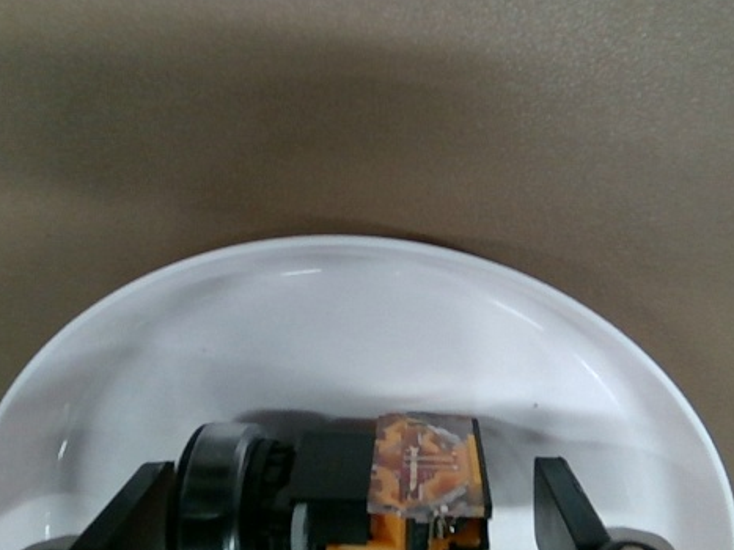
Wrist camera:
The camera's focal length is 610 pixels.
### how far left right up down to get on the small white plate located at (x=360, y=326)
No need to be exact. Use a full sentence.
The in-plane displacement between the gripper axis and the small white plate located at (x=360, y=326) amounts to 0 cm right and 4 cm up.

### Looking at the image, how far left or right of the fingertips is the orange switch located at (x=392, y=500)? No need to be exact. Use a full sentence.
Laterally, the orange switch located at (x=392, y=500) lies away from the gripper tips by 1 cm right.

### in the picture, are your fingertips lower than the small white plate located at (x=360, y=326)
Yes.

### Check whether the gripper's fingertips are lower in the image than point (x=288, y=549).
No.

